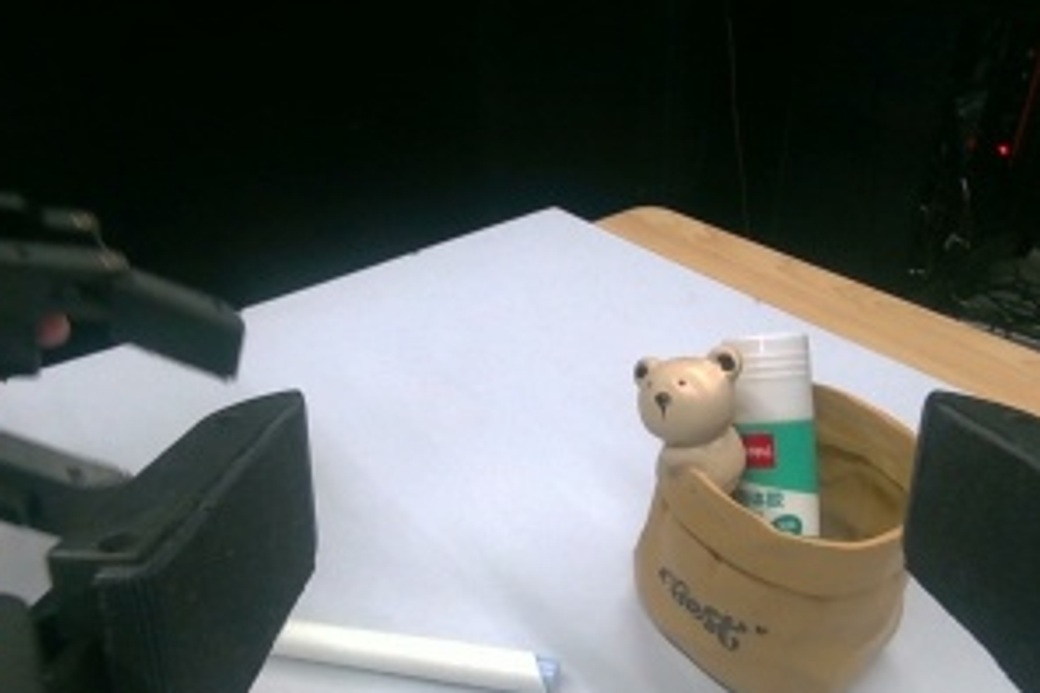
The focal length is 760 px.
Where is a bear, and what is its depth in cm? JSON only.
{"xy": [688, 386], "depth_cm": 20.6}
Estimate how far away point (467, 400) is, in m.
0.382
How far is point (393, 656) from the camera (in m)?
0.251
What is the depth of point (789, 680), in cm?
21.9
